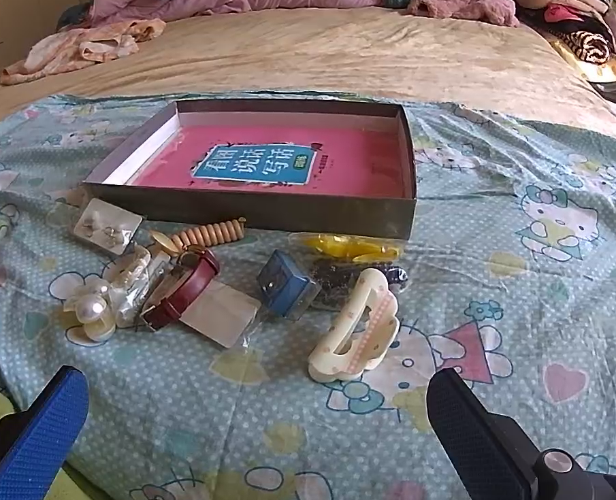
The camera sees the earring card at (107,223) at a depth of 14 inches.
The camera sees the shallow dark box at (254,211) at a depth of 13 inches.
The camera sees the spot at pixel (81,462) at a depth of 9 inches.
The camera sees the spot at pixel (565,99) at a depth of 27 inches.
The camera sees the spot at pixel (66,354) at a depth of 10 inches.
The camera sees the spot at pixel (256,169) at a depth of 17 inches.
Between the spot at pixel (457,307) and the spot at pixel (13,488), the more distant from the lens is the spot at pixel (457,307).
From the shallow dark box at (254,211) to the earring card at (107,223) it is 5 inches.
